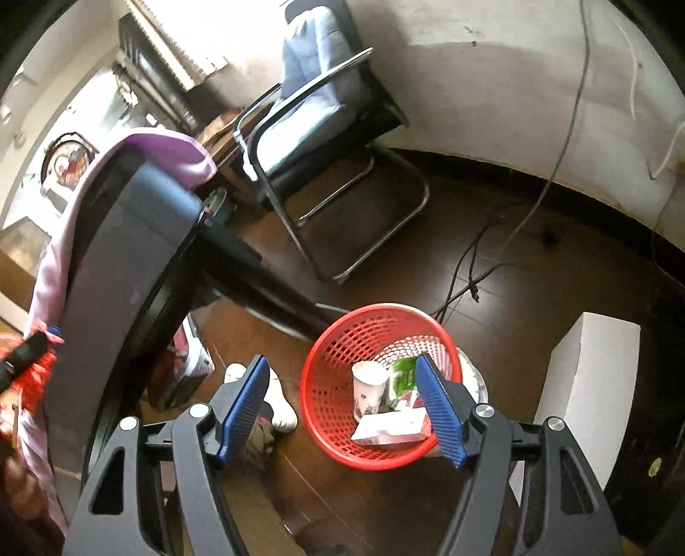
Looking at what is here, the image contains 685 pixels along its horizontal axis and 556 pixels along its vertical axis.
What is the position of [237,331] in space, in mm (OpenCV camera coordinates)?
(-434, 167, 1004)

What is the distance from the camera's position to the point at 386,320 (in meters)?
0.33

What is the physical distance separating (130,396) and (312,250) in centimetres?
86.8

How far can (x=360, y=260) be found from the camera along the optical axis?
0.86m

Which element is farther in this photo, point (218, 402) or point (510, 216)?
point (510, 216)

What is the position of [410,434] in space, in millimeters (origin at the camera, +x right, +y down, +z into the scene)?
(72, 157, 251)

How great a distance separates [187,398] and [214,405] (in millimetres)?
760

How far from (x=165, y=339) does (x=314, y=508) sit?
674mm

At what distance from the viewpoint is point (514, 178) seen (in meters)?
0.65

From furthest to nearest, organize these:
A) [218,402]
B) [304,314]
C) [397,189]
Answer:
1. [397,189]
2. [304,314]
3. [218,402]

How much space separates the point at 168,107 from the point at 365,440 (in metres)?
2.57

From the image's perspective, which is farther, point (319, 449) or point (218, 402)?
point (319, 449)

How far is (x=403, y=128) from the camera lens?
0.80 m

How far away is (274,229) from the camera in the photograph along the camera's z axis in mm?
1217

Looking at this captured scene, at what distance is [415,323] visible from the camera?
0.31 m

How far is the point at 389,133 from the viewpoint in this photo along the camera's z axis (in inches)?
34.08

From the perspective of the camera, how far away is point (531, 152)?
1.718 feet
